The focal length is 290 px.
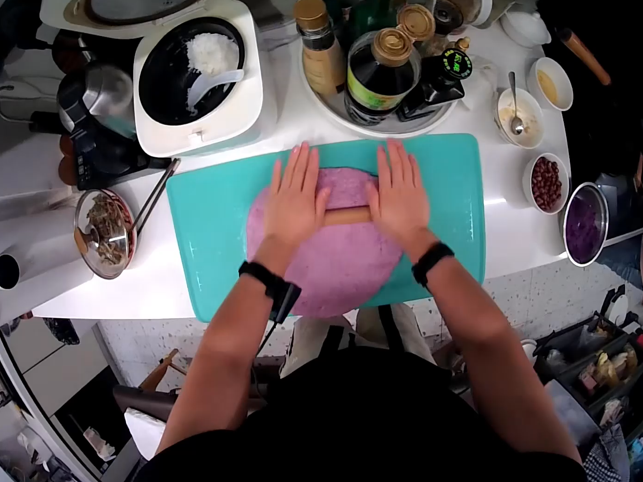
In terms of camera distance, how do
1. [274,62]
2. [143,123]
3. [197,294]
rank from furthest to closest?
[197,294], [274,62], [143,123]

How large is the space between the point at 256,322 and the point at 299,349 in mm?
362

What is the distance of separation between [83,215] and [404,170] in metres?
0.720

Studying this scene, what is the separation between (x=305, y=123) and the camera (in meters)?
0.477

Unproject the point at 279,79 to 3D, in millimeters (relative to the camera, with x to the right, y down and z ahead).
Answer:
(-71, -293, 451)

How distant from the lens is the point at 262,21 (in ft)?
1.424

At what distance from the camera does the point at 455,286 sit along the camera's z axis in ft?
1.203

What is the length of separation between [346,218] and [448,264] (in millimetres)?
195

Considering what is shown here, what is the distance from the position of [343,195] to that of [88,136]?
0.428 metres

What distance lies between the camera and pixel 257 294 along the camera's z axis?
0.373 metres

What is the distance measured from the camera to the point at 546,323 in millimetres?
1546

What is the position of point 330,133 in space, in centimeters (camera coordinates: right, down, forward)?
(1.8, -19.0, 48.1)

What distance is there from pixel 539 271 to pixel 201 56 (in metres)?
1.953

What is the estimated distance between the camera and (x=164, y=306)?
1652 millimetres

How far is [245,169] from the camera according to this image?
49.8 cm

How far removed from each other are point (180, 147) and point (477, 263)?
1.834ft

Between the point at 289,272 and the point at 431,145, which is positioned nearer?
the point at 431,145

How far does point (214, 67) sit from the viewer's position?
0.379 metres

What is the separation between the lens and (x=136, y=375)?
1.774 meters

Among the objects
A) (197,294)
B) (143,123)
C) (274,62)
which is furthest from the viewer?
(197,294)

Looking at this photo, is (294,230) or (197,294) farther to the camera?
(197,294)

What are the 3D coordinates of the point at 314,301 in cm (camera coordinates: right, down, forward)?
(-1.2, 11.1, 51.9)
